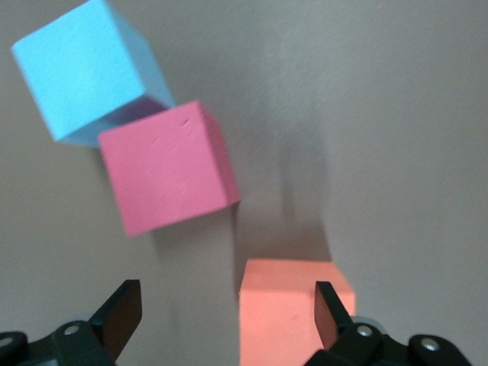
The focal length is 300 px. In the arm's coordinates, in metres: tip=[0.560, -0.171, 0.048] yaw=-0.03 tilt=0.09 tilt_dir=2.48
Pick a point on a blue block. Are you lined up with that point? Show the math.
Blue block: pixel (88, 69)
Where the gripper would land: (238, 267)
Gap right in the picture ≈ -0.075 m
Gap up in the picture ≈ 0.129 m
Picture right, in the arm's axes = (cos(yaw), sin(yaw)) = (cos(-0.03), sin(-0.03)) = (1.000, -0.030)
Picture up, in the arm's axes = (-sin(yaw), cos(yaw)) = (0.030, 1.000)
Move = gap right × picture right + gap up × picture up = -0.075 × (1.000, -0.030) + 0.129 × (0.030, 1.000) = (-0.071, 0.131) m
Target = tip + move = (0.560, -0.171) + (-0.071, 0.131) = (0.489, -0.040) m
Length of the move = √((-0.071)² + 0.131²) = 0.149 m
Lined up (within 0.02 m)? 0.149 ≥ 0.02, so no
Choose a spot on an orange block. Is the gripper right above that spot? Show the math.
Orange block: pixel (286, 313)
Where the gripper would land: (238, 267)
Gap right in the picture ≈ 0.031 m
Gap up in the picture ≈ -0.006 m
Picture right, in the arm's axes = (cos(yaw), sin(yaw)) = (cos(-0.03), sin(-0.03)) = (1.000, -0.030)
Picture up, in the arm's axes = (-sin(yaw), cos(yaw)) = (0.030, 1.000)
Move = gap right × picture right + gap up × picture up = 0.031 × (1.000, -0.030) + (-0.006) × (0.030, 1.000) = (0.031, -0.007) m
Target = tip + move = (0.560, -0.171) + (0.031, -0.007) = (0.591, -0.178) m
Length of the move = √(0.031² + (-0.007)²) = 0.032 m
Lined up (within 0.02 m)? 0.032 ≥ 0.02, so no
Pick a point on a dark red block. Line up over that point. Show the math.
Dark red block: pixel (168, 168)
Where the gripper would land: (238, 267)
Gap right in the picture ≈ -0.031 m
Gap up in the picture ≈ 0.073 m
Picture right, in the arm's axes = (cos(yaw), sin(yaw)) = (cos(-0.03), sin(-0.03)) = (1.000, -0.030)
Picture up, in the arm's axes = (-sin(yaw), cos(yaw)) = (0.030, 1.000)
Move = gap right × picture right + gap up × picture up = -0.031 × (1.000, -0.030) + 0.073 × (0.030, 1.000) = (-0.029, 0.074) m
Target = tip + move = (0.560, -0.171) + (-0.029, 0.074) = (0.531, -0.097) m
Length of the move = √((-0.029)² + 0.074²) = 0.079 m
Lined up before moving (within 0.02 m)? 0.079 ≥ 0.02, so no
